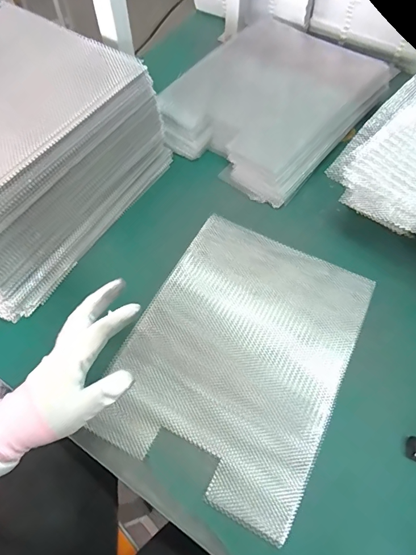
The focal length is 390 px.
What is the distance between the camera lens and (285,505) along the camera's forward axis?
1.292ft

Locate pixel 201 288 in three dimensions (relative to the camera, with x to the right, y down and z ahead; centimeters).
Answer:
(-0.9, 1.4, 50.7)

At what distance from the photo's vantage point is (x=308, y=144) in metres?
0.571

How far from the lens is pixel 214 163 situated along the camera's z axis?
0.612 metres

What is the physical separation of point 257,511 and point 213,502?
0.148 feet

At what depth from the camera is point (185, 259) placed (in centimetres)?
51.9

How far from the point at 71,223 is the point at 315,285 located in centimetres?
33.2

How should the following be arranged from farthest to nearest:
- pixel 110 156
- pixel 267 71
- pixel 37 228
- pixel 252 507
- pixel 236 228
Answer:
pixel 267 71
pixel 236 228
pixel 110 156
pixel 37 228
pixel 252 507

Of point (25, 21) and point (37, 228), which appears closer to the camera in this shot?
point (37, 228)

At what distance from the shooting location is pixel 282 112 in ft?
1.994

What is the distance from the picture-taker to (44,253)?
48.6 centimetres

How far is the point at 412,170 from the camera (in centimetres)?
43.8

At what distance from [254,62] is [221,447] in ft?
1.981

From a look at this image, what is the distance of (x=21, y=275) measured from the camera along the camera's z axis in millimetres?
465

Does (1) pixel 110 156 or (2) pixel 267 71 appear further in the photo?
(2) pixel 267 71

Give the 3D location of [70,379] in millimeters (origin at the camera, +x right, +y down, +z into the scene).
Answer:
(-126, 93, 354)

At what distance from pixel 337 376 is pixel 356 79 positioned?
1.604 ft

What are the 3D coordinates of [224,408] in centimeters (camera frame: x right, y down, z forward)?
(1.9, 15.2, 44.7)

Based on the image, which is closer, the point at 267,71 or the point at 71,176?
the point at 71,176

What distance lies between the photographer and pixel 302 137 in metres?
0.578

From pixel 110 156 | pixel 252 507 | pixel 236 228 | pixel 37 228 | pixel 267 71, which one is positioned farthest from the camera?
pixel 267 71

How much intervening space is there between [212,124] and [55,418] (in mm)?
473

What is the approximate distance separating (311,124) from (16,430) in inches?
21.62
